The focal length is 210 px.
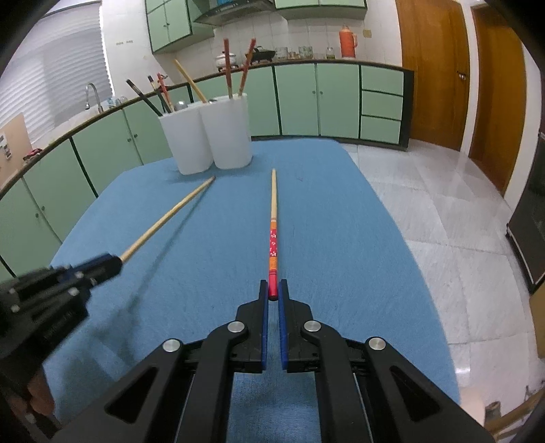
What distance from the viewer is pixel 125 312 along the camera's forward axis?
157mm

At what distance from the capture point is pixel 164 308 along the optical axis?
6.29 inches

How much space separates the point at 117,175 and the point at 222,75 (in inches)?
51.43

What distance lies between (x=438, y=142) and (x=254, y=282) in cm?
273.2

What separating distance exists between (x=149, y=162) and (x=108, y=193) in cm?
136.5

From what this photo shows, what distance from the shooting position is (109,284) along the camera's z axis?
18.5 centimetres

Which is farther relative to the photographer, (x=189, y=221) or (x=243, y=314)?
(x=189, y=221)

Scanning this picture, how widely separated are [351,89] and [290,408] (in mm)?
1893

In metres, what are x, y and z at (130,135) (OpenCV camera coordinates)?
(-1.105, -0.753, 1.232)

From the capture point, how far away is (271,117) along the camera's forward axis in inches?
68.63

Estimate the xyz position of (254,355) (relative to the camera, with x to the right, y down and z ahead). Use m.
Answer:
(-0.006, 0.042, 0.063)

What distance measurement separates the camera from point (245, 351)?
0.215ft

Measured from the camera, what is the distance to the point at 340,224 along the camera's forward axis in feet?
0.701

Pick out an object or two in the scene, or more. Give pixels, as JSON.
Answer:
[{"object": "patterned chopstick", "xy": [273, 235]}]

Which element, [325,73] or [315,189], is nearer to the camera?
[315,189]

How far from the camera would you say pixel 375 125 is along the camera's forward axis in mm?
1482

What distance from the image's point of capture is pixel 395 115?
1338 mm

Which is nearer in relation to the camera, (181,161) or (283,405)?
(283,405)
